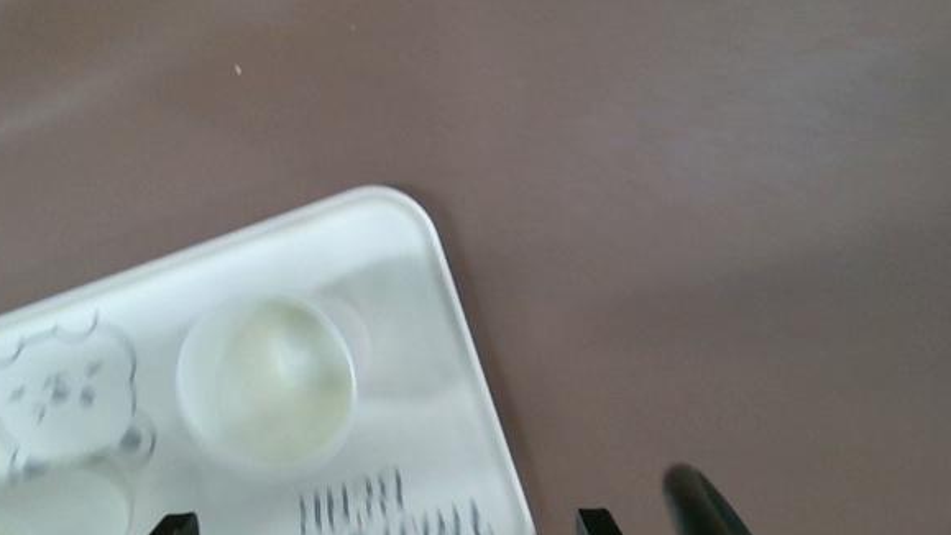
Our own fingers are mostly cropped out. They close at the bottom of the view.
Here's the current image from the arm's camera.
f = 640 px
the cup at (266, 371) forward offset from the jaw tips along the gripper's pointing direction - 18.4 cm
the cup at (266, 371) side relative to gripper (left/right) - left
